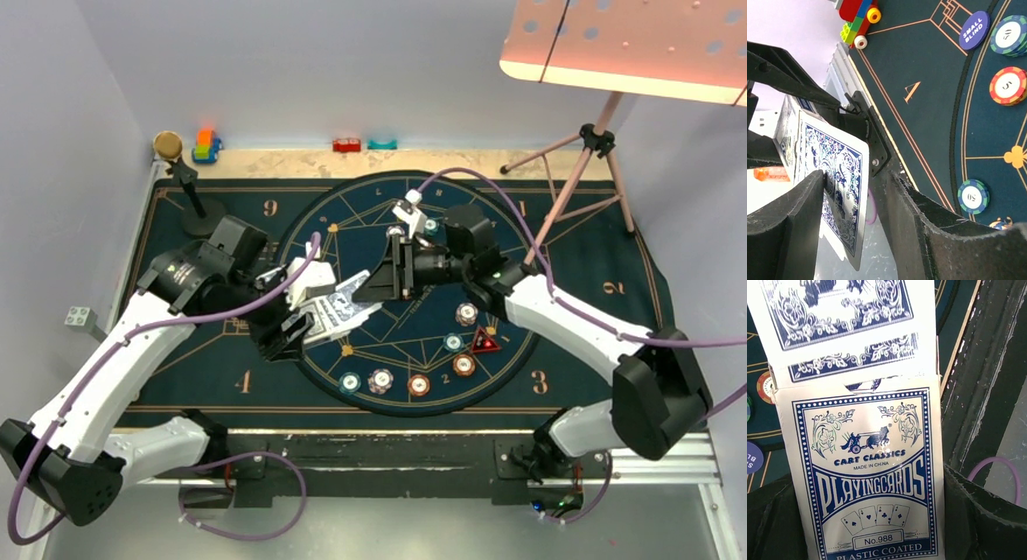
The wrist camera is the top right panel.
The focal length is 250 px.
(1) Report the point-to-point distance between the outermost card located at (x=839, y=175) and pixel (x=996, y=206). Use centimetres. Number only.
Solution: 23.6
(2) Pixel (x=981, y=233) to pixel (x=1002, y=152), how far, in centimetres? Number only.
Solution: 26.1
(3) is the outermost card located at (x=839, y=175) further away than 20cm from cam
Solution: no
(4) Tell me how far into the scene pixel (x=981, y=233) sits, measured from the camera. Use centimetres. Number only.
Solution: 6.5
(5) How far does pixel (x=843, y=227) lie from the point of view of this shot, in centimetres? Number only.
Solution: 13.1
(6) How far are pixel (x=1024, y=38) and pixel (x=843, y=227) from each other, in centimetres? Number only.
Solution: 26.4
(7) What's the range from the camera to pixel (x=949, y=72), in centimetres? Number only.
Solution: 37.6
